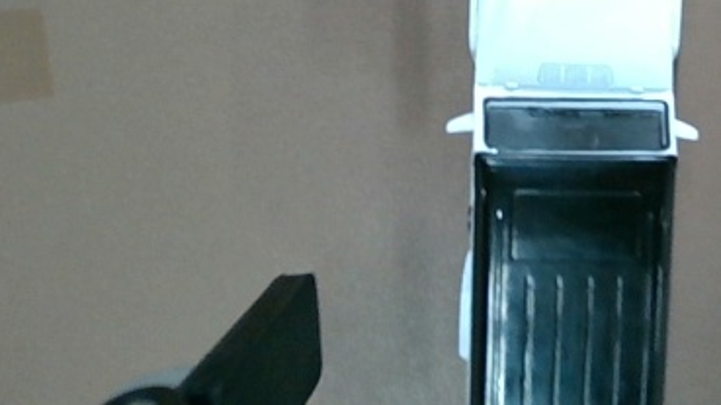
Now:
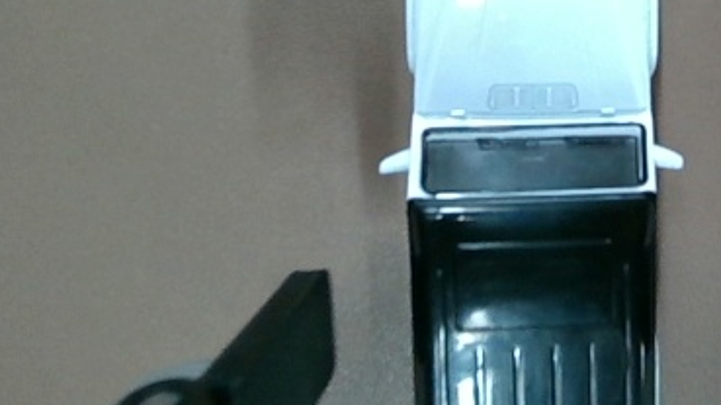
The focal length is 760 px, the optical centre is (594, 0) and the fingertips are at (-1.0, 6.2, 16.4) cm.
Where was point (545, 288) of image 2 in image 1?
[584, 229]
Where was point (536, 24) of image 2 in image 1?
[580, 12]
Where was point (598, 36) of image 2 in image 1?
[631, 27]
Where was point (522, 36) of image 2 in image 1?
[568, 24]
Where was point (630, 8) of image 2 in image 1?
[658, 5]
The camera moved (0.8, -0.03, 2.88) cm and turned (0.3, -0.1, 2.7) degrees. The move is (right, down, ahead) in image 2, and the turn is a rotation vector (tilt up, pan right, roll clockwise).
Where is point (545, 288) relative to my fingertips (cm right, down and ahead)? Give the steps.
Match in image 1: (584, 229)
Lens distortion: small
With the camera's turn undone = (584, 229) rotated by (-0.3, 0.1, -2.7) degrees = (596, 234)
Shift in y = 234 - 288 = -54 px
Pixels from centre = 234 - 0 = 234 px
Depth = (focal length * move down - pixels from centre * move ahead) / shift = (760 * (-0.03) - 234 * 2.88) / (-54) = (-22.8 - 673.92) / (-54) = -696.72 / (-54) = 12.9 cm
Right of the camera = (x - centre x) * depth / focal length = (545 - 594) * 12.9 / 760 = -0.8 cm
Down from the camera = (y - centre y) * depth / focal length = (288 - 0) * 12.9 / 760 = 4.9 cm
From the fingertips = (right, down, depth) - fingertips = (-0.8, 4.9, 12.9) - (-1.0, 6.2, 16.4) = (0.2, -1.3, -3.5) cm
Would the fingertips close on that exact spot? maybe
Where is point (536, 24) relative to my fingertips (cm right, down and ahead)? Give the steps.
Match in image 1: (580, 12)
Lens distortion: small
With the camera's turn undone = (580, 12) rotated by (-0.3, 0.1, -2.7) degrees = (582, 17)
Shift in x = 582 - 536 = 46 px
Pixels from centre = 582 - 594 = -12 px
Depth = (focal length * move right - pixels from centre * move ahead) / shift = (760 * 0.8 - (-12) * 2.88) / 46 = (608 - (-34.56)) / 46 = 642.56 / 46 = 14.0 cm
Right of the camera = (x - centre x) * depth / focal length = (536 - 594) * 14.0 / 760 = -1.1 cm
Down from the camera = (y - centre y) * depth / focal length = (24 - 0) * 14.0 / 760 = 0.4 cm
From the fingertips = (right, down, depth) - fingertips = (-1.1, 0.4, 14.0) - (-1.0, 6.2, 16.4) = (-0.1, -5.8, -2.4) cm
Would the fingertips close on that exact spot? no
